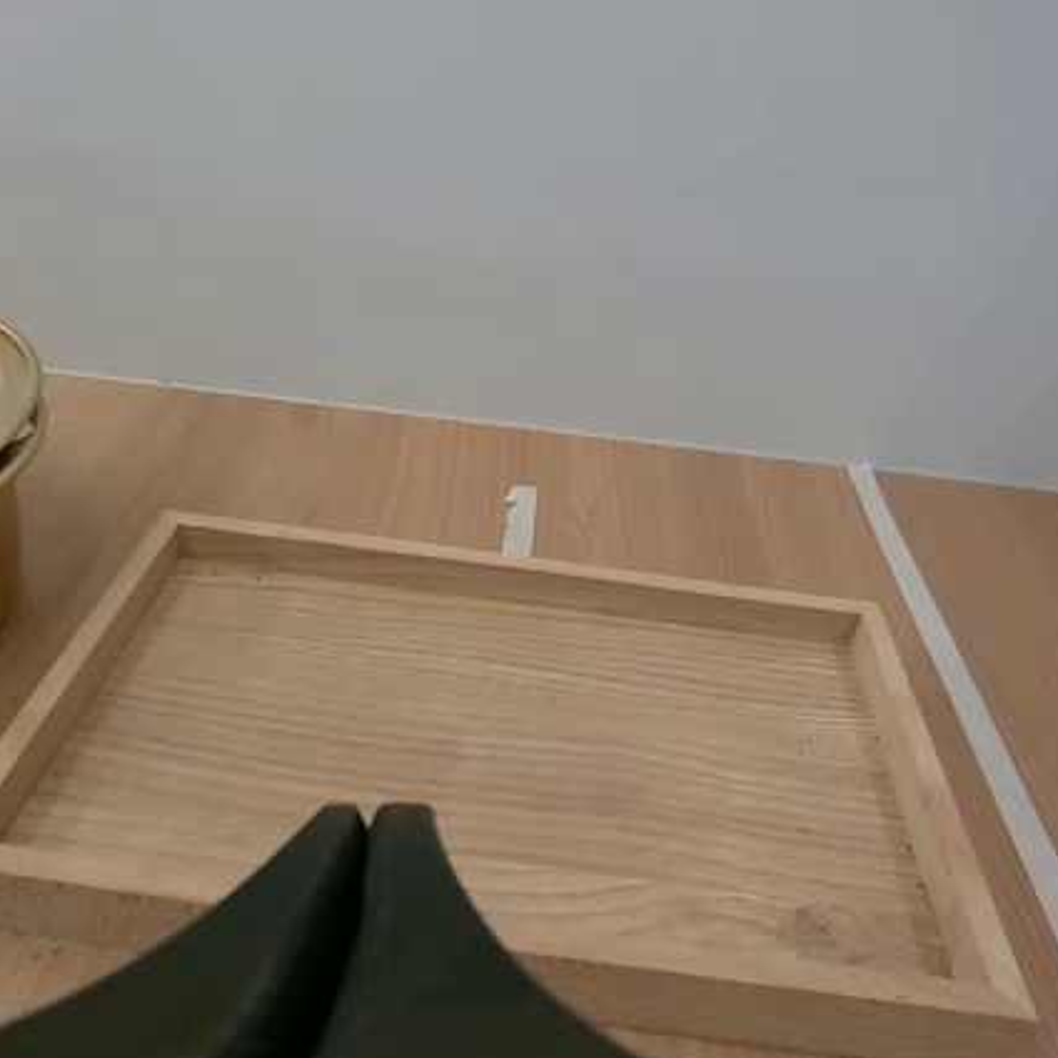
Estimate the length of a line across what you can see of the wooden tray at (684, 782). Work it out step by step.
Physical span ≈ 25.9 cm
Edge pixels: (18, 716), (970, 845)
Span in the image = √((970 - 18)² + (845 - 716)²) = 961 px
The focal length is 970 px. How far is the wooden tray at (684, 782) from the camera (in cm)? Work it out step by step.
Distance from the camera = focal length · physical span / span in the image = 970 · 25.9 / 961 = 26.1 cm
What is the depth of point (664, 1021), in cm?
22.6
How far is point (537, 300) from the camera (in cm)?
44.7
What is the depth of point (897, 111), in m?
0.386
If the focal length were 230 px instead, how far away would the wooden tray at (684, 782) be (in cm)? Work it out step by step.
Distance from the camera = focal length · physical span / span in the image = 230 · 25.9 / 961 = 6.2 cm
